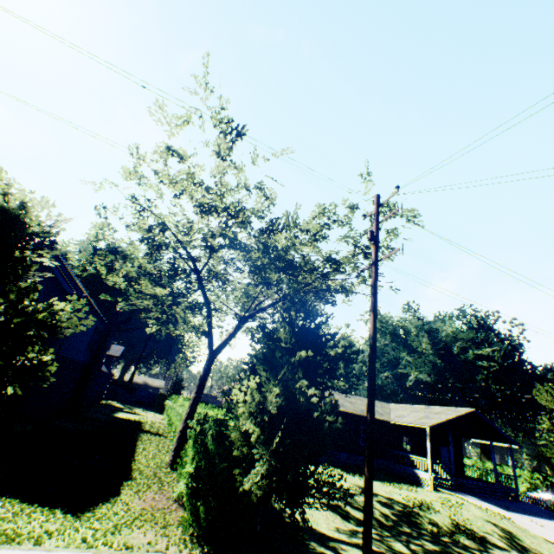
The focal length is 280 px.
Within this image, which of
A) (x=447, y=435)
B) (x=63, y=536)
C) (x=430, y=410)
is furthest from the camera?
(x=447, y=435)

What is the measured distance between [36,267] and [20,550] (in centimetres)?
608

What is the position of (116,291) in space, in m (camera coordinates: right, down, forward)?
(-33.26, 2.96, 57.38)

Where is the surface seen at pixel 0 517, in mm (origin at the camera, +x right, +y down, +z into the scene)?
(-7028, 6104, 7039)

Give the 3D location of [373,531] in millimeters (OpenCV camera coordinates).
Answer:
(3944, 10418, 11320)

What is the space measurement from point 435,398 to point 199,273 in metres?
74.3

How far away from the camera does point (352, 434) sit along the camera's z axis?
2580 cm

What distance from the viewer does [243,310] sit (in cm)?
1880

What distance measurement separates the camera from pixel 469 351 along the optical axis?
63.1 metres

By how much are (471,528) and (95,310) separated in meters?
25.1

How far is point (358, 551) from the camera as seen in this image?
941 centimetres

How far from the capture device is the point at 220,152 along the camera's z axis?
928cm

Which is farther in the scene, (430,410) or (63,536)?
(430,410)

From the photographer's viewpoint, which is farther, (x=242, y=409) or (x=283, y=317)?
(x=283, y=317)

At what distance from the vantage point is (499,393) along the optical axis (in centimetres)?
5812

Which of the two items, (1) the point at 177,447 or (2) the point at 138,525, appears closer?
(2) the point at 138,525

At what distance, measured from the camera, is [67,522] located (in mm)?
7535

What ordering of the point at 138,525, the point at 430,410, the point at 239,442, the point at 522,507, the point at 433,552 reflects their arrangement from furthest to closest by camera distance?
the point at 430,410, the point at 522,507, the point at 433,552, the point at 138,525, the point at 239,442

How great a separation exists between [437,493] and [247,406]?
20.8 meters

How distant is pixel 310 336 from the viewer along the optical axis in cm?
793

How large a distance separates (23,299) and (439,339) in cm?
8364

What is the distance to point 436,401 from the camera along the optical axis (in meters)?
66.8

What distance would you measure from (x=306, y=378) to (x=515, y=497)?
31.7m
